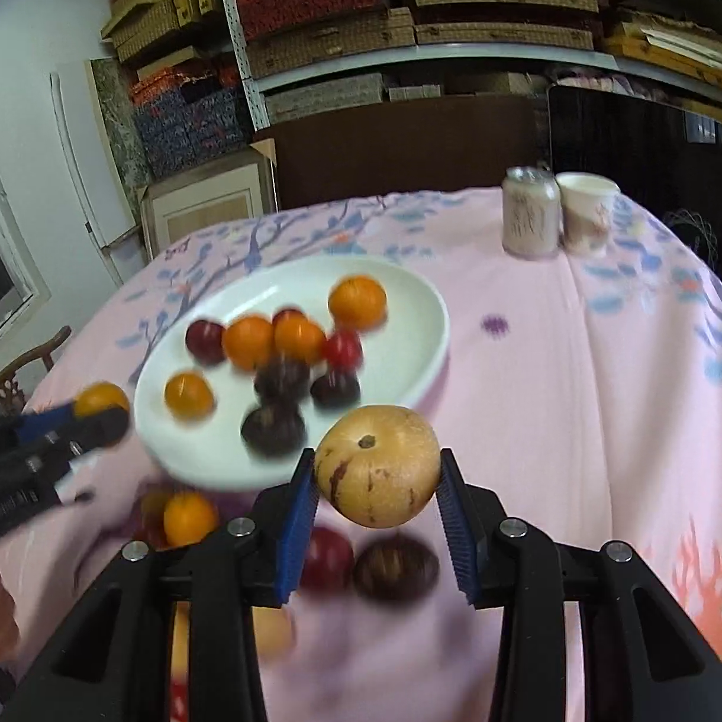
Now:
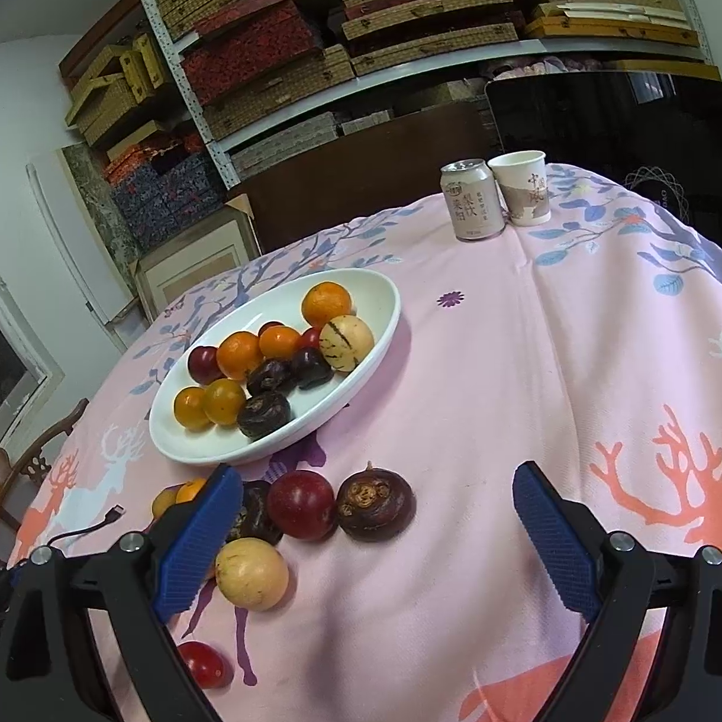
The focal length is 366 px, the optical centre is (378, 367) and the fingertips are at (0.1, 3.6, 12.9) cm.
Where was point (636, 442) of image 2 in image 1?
[664, 546]
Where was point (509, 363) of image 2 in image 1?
[554, 424]
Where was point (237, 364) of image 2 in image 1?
[245, 351]
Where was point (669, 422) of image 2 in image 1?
[689, 533]
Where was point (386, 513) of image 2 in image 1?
[412, 587]
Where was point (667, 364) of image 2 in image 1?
[703, 464]
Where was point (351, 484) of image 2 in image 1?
[376, 551]
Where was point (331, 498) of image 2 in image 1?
[351, 559]
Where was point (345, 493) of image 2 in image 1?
[367, 558]
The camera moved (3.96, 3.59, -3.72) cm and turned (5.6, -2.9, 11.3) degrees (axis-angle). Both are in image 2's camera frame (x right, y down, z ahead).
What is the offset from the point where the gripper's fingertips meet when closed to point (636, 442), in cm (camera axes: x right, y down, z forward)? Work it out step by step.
Same point in image 1: (664, 546)
Lens distortion: too large to triangulate
Depth by eye ~ 14.7 cm
Right of the camera ~ 12.9 cm
Down from the camera ~ 3.8 cm
Offset = (right, down, depth) - fingertips = (12.9, 3.8, 14.7) - (0.1, 3.6, 12.9) = (12.8, 0.2, 1.8) cm
Would closing now pinch that exact spot? no
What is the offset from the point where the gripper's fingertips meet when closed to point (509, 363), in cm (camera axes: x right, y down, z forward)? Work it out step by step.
Same point in image 1: (554, 424)
Lens distortion: too large to triangulate
Depth by eye ~ 24.1 cm
Right of the camera ~ 9.1 cm
Down from the camera ~ -0.2 cm
Offset = (right, down, depth) - fingertips = (9.1, -0.2, 24.1) - (0.1, 3.6, 12.9) = (9.0, -3.8, 11.2) cm
Would closing now pinch that exact spot? no
